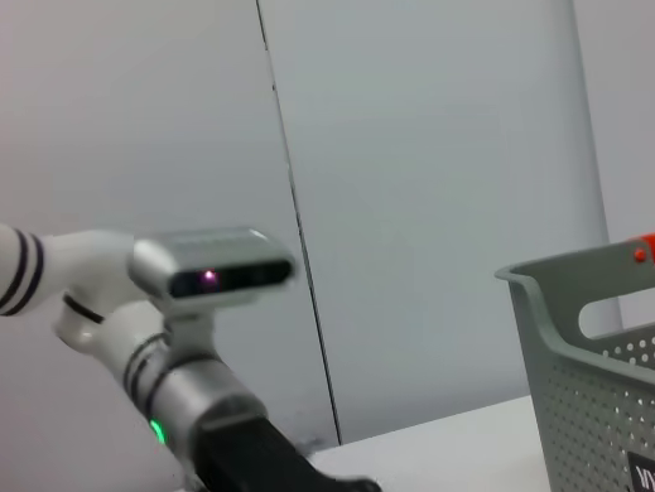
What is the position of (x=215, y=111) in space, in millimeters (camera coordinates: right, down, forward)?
(-121, -146, 829)

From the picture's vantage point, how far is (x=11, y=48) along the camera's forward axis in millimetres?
787

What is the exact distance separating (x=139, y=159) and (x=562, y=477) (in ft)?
1.766

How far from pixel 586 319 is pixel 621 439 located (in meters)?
0.546

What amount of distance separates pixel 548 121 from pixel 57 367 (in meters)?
0.610

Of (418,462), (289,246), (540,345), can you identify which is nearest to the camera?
(540,345)

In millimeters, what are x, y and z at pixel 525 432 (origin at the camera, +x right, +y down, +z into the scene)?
(192, 181, 745)

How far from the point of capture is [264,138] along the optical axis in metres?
0.840

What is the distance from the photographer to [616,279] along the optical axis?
0.544 metres

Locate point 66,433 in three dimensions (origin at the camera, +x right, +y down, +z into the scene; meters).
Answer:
(-0.272, 0.195, 0.812)

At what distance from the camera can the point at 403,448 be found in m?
0.763

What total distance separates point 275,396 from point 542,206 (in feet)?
1.251

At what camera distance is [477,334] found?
90.0 centimetres

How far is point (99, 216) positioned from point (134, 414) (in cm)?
21.3

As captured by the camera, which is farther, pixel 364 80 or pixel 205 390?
pixel 364 80

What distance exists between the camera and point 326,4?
2.756ft

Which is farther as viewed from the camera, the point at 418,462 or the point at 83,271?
the point at 418,462

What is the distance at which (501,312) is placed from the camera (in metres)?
0.903

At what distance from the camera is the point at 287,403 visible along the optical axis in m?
0.864

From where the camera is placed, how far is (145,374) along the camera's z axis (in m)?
0.500

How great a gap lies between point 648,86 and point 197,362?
21.73 inches

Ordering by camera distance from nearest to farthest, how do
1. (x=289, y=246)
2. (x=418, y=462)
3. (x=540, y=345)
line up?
1. (x=540, y=345)
2. (x=418, y=462)
3. (x=289, y=246)
